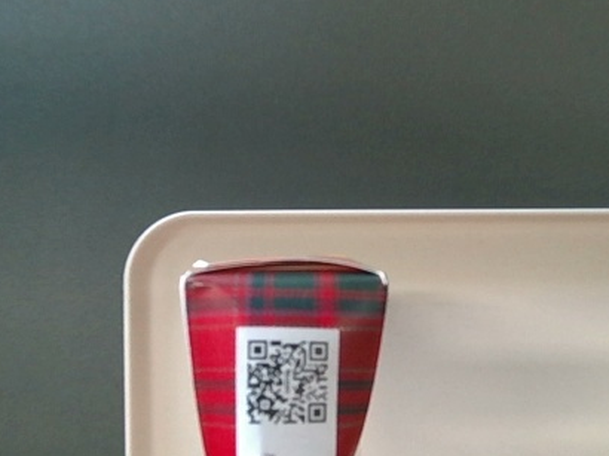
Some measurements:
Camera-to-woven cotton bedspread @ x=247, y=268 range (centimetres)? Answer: Woven cotton bedspread not visible
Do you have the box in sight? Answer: Yes
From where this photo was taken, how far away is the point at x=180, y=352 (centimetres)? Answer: Approximately 29.4 centimeters
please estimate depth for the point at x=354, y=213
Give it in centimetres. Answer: Approximately 29.9 centimeters
